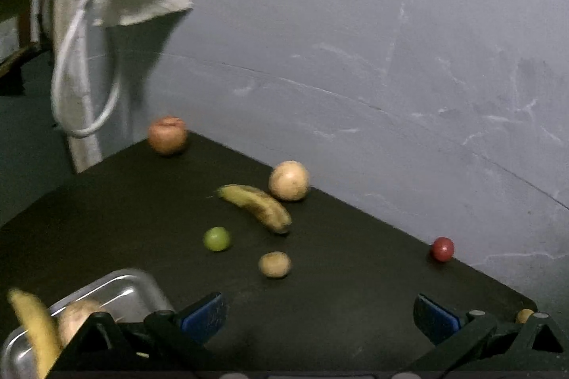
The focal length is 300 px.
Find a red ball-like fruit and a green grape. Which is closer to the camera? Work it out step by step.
Red ball-like fruit: pixel (442, 249), depth ≈ 35.3 cm
Green grape: pixel (216, 238), depth ≈ 29.9 cm
Depths: 29.9 < 35.3
Closer to the camera: green grape
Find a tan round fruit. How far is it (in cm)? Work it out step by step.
Position in the image: (288, 180)
Opposite edges: (289, 160), (289, 201)
Apparent size = 201 - 160 = 41 px
Real size ≈ 5.3 cm
Distance = focal length × real size / apparent size = 300 × 5.3 / 41 = 38.8 cm
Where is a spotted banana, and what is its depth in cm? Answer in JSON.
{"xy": [258, 207], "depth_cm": 34.0}
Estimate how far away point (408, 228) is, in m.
0.400
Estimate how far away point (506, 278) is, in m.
0.361
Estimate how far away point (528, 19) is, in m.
0.187
